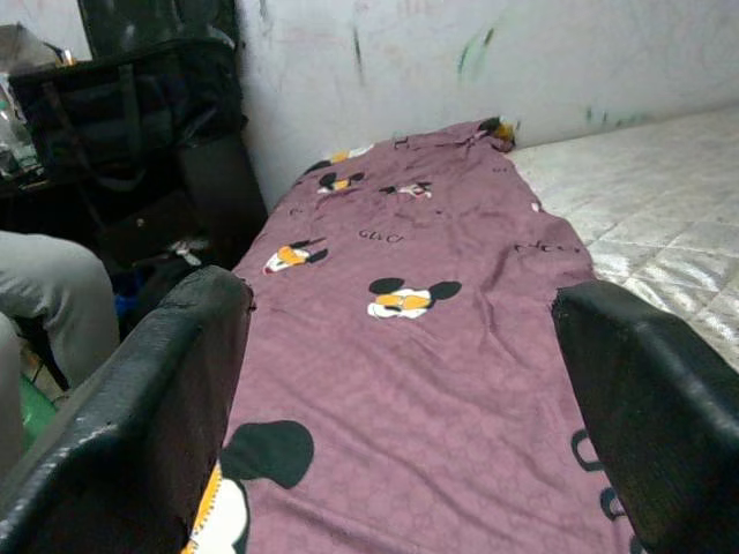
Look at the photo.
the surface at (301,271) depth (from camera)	850 millimeters
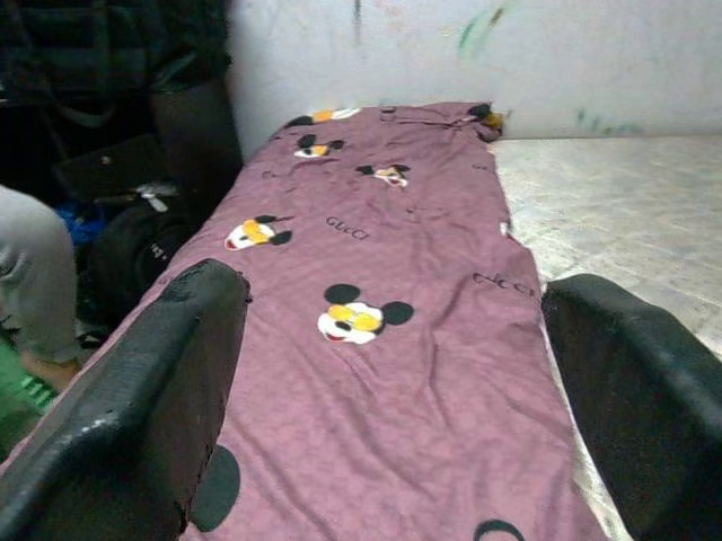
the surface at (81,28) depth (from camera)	909 millimeters
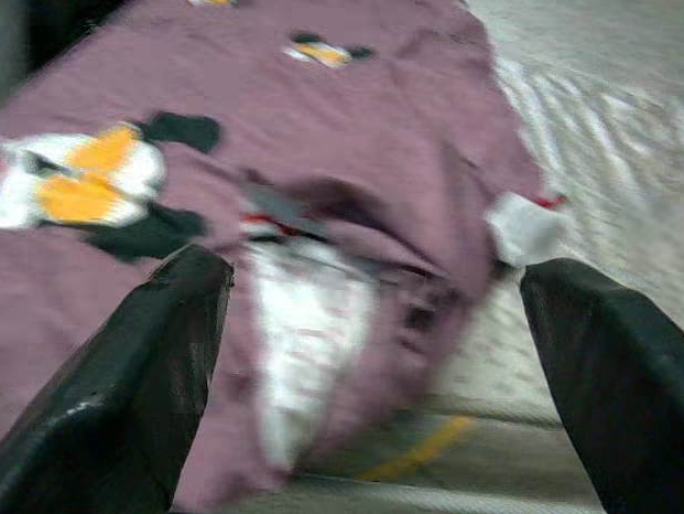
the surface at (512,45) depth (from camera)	774 millimeters
